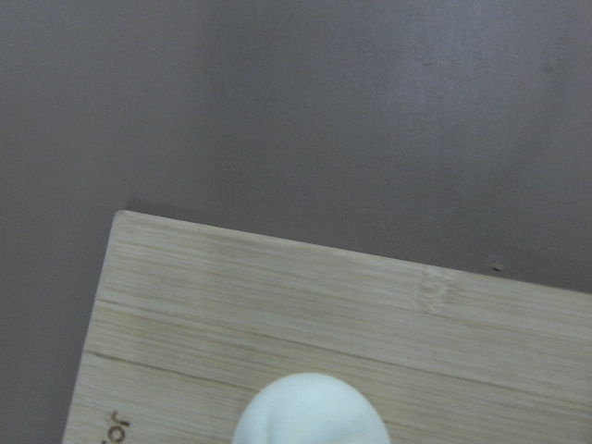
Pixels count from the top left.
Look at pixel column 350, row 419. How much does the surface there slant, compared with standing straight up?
About 44°.

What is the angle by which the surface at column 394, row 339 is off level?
About 1°.

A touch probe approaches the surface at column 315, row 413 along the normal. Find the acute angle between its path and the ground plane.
About 50°.

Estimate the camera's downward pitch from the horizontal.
About 81°.

